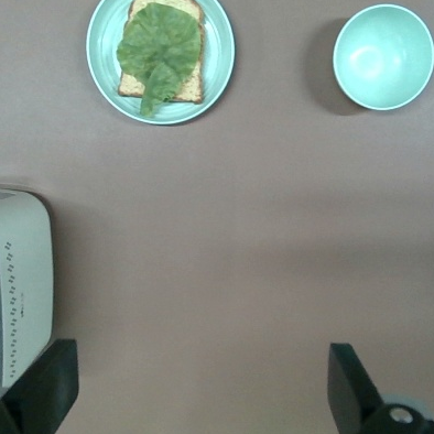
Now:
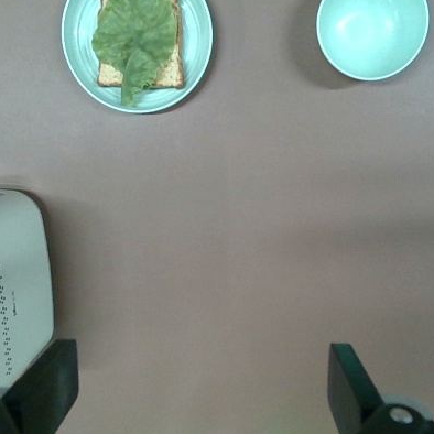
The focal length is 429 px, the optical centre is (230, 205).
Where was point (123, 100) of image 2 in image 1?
[143, 111]
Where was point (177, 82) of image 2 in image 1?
[197, 97]
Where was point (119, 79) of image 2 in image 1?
[140, 90]
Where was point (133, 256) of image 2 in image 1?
[138, 263]
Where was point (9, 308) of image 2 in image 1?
[18, 310]
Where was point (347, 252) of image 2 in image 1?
[344, 270]
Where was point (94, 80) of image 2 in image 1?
[114, 89]
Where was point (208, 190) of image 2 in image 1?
[217, 202]
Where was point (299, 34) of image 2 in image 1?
[313, 62]
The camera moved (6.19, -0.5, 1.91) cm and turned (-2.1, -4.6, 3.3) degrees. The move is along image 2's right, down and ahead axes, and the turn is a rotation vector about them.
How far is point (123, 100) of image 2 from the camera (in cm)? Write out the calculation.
Match in image 1: (143, 111)
Lens distortion: small
Without the rotation = (143, 111) rotated by (2.1, 4.6, -3.3) degrees = (172, 100)
Parallax in x = 172 - 123 = 49 px
Pixels from centre = 172 - 230 = -58 px
Depth = (focal length * move right - pixels from centre * move ahead) / parallax = (429 * 6.19 - (-58) * 1.91) / 49 = (2655.51 - (-110.78)) / 49 = 2766.29 / 49 = 56.5 cm
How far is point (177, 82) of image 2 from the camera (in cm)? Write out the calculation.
Match in image 1: (197, 97)
Lens distortion: small
Without the rotation = (197, 97) rotated by (2.1, 4.6, -3.3) degrees = (225, 82)
Parallax in x = 225 - 177 = 48 px
Pixels from centre = 225 - 230 = -5 px
Depth = (focal length * move right - pixels from centre * move ahead) / parallax = (429 * 6.19 - (-5) * 1.91) / 48 = (2655.51 - (-9.55)) / 48 = 2665.06 / 48 = 55.5 cm
